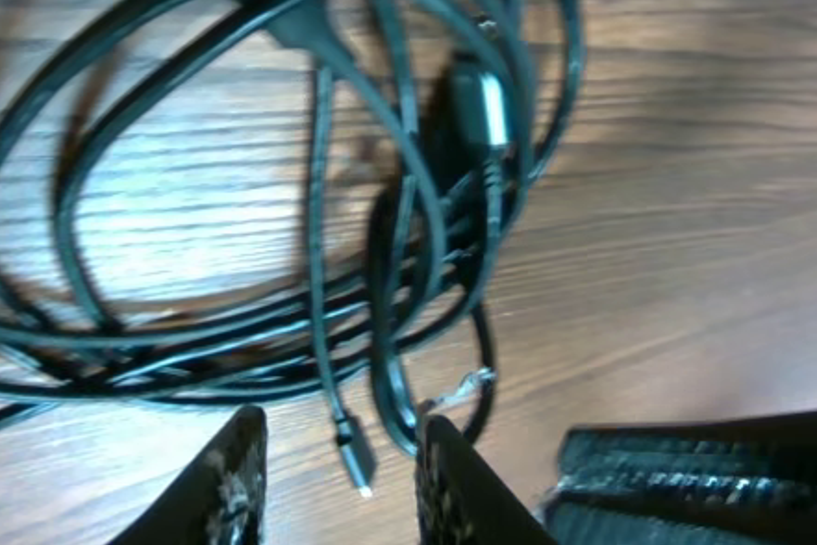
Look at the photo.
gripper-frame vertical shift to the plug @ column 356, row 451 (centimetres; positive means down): 7.9
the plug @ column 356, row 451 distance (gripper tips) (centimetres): 10.7
